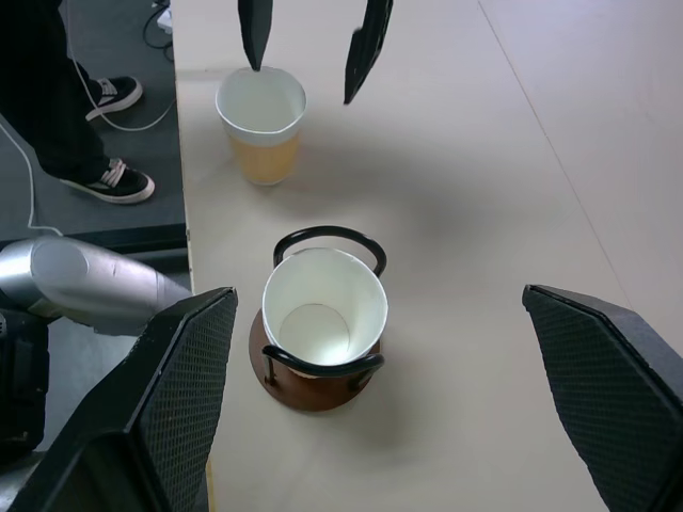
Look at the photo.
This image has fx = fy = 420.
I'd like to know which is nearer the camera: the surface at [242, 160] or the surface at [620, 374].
The surface at [620, 374].
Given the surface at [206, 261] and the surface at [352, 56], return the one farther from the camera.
The surface at [206, 261].
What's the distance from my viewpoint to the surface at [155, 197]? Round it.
~126 cm.
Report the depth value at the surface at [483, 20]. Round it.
~55 cm.
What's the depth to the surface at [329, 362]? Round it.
~34 cm.
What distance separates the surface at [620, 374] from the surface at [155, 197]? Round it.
~134 cm.
